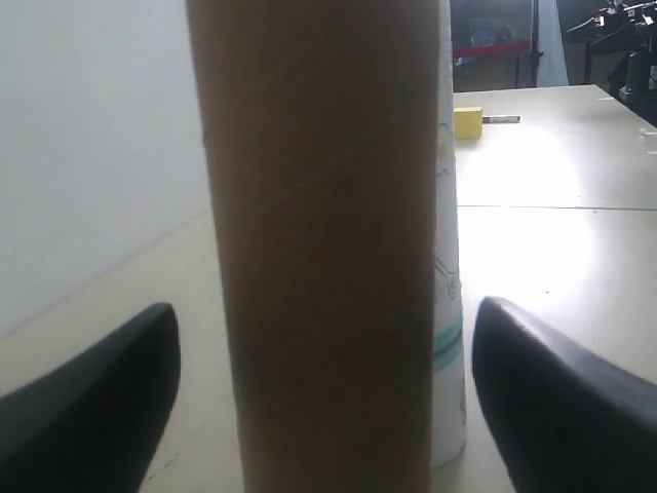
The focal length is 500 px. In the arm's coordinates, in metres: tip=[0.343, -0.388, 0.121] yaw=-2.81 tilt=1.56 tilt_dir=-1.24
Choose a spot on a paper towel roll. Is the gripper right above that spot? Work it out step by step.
Paper towel roll: at (448, 437)
Going straight down, the gripper lands: below the image
Offset right in the image ≈ 0.051 m
Offset up in the image ≈ 0.114 m
Image right, in the arm's axes = (cos(yaw), sin(yaw)) = (cos(-2.81), sin(-2.81)) = (-0.946, -0.326)
Image up, in the arm's axes = (-sin(yaw), cos(yaw)) = (0.326, -0.946)
Move = offset right * image right + offset up * image up = 0.051 * (-0.946, -0.326) + 0.114 * (0.326, -0.946) = (-0.011, -0.124) m
New position = tip + move = (0.343, -0.388) + (-0.011, -0.124) = (0.332, -0.512) m
Distance to move = sqrt((-0.011)^2 + (-0.124)^2) = 0.124 m
Lined up (within 0.02 m)? 0.124 >= 0.02, so no
